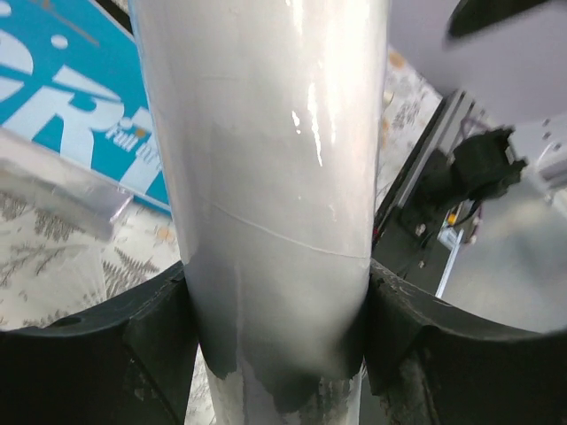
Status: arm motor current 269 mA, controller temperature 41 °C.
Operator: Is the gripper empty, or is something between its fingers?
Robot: The gripper has a shiny white object between its fingers.
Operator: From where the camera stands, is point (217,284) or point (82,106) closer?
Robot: point (217,284)
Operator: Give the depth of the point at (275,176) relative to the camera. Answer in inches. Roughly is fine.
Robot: 3
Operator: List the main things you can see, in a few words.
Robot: Shiny white object, blue printed item, black gripper fingers, black device
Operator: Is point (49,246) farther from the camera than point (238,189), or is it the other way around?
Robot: point (49,246)
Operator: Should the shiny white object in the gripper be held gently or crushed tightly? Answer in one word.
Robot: Gently
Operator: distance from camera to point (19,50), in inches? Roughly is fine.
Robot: 14
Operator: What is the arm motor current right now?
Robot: The arm motor current is 269 mA.
